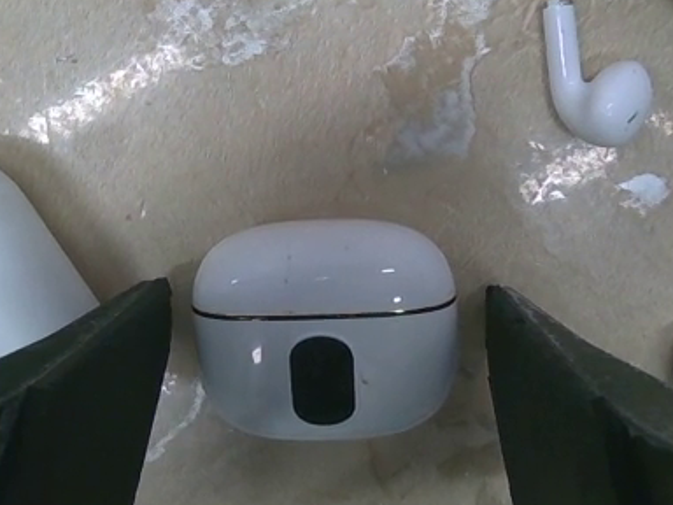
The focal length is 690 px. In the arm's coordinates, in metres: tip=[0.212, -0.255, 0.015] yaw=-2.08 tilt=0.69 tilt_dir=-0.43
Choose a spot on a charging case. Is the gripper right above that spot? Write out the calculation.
Charging case: at (326, 320)
Where the gripper would land: (325, 298)
Offset right in the image ≈ 0.003 m
Offset up in the image ≈ 0.001 m
Image right, in the arm's axes = (cos(yaw), sin(yaw)) = (cos(-2.08), sin(-2.08)) = (-0.487, -0.873)
Image up, in the arm's axes = (-sin(yaw), cos(yaw)) = (0.873, -0.487)
Move = offset right * image right + offset up * image up = 0.003 * (-0.487, -0.873) + 0.001 * (0.873, -0.487) = (-0.001, -0.003) m
Goal = tip + move = (0.212, -0.255) + (-0.001, -0.003) = (0.211, -0.258) m
Length of the move = sqrt((-0.001)^2 + (-0.003)^2) = 0.003 m
Lined up (within 0.02 m)? 0.003 < 0.02, so yes
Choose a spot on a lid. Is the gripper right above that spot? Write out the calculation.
Lid: at (335, 267)
Where the gripper would land: (325, 298)
Offset right in the image ≈ 0.004 m
Offset up in the image ≈ 0.011 m
Image right, in the arm's axes = (cos(yaw), sin(yaw)) = (cos(-2.08), sin(-2.08)) = (-0.487, -0.873)
Image up, in the arm's axes = (-sin(yaw), cos(yaw)) = (0.873, -0.487)
Move = offset right * image right + offset up * image up = 0.004 * (-0.487, -0.873) + 0.011 * (0.873, -0.487) = (0.008, -0.009) m
Goal = tip + move = (0.212, -0.255) + (0.008, -0.009) = (0.220, -0.264) m
Length of the move = sqrt(0.008^2 + (-0.009)^2) = 0.012 m
Lined up (within 0.02 m)? 0.012 < 0.02, so yes
